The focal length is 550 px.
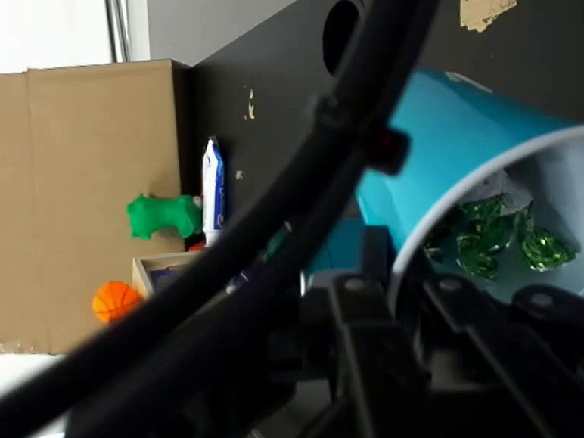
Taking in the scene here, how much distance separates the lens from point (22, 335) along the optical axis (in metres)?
0.933

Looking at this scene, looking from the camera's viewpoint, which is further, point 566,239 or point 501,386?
point 566,239

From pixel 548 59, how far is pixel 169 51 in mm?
985

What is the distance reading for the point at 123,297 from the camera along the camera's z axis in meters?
0.790

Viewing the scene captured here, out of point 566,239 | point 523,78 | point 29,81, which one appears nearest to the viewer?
point 566,239

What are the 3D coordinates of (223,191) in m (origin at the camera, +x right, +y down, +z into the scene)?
(-0.104, -0.043, 0.837)

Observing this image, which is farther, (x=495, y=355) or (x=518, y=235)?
(x=518, y=235)

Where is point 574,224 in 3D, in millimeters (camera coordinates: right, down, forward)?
(97, 2, 194)

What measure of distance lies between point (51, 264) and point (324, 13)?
0.645 meters

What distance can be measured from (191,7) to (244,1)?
0.411 feet

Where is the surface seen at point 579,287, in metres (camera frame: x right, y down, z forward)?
(0.098, 0.023, 0.192)

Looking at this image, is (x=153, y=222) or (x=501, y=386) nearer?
(x=501, y=386)

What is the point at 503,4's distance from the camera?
352 millimetres

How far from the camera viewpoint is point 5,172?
34.83 inches

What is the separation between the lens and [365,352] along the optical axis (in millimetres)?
98

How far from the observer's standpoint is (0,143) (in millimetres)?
874

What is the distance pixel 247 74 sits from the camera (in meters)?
0.716

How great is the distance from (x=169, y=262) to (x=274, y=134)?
306 millimetres

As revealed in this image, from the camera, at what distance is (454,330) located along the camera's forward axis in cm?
11.3

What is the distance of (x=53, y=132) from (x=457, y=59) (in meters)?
0.707

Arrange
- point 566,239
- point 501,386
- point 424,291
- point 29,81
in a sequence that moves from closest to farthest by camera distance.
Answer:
point 501,386 < point 424,291 < point 566,239 < point 29,81

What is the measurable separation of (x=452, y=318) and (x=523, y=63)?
278 mm

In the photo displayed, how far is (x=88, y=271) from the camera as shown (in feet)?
3.090
